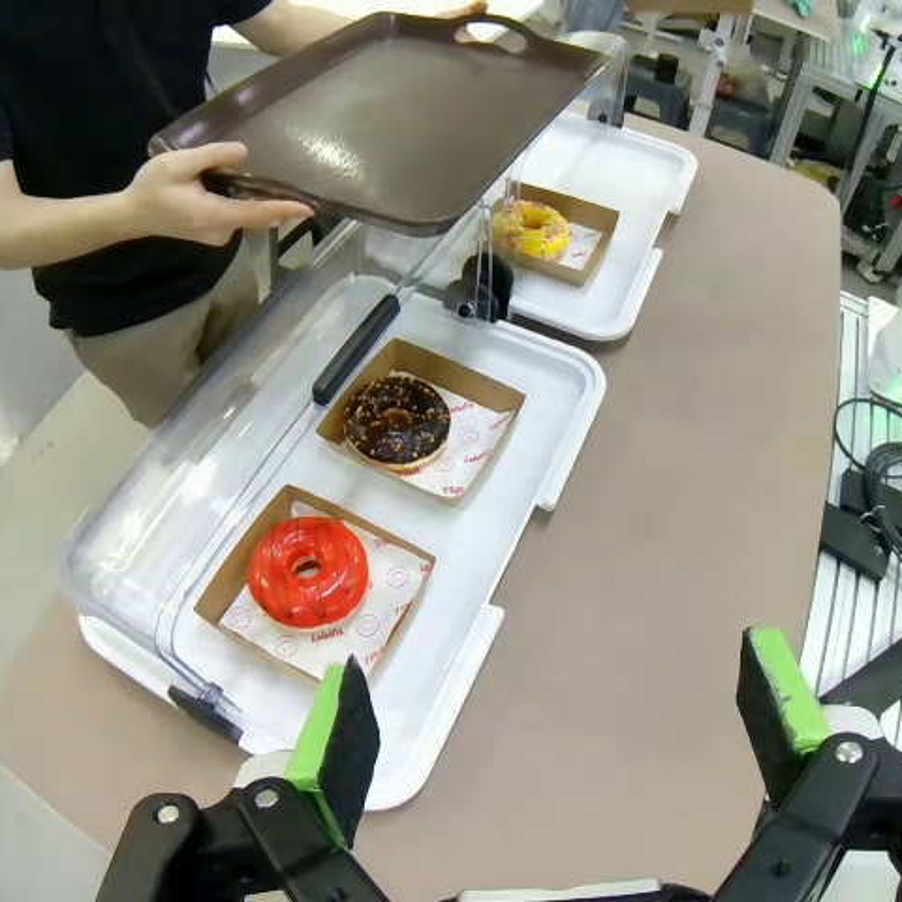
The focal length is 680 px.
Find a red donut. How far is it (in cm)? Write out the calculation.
Position in the image: (309, 568)
Endpoints: (248, 573), (367, 573)
Span in the image = 367 − 248 = 119 px
Physical span ≈ 9.1 cm
Distance from the camera = focal length × physical span / span in the image = 680 × 9.1 / 119 = 52.0 cm
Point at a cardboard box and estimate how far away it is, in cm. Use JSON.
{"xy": [589, 215], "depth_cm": 79.9}
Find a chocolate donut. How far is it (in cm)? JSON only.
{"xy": [395, 421], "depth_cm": 58.6}
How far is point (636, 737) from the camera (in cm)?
47.9
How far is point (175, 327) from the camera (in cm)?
90.0
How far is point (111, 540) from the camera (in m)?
0.360
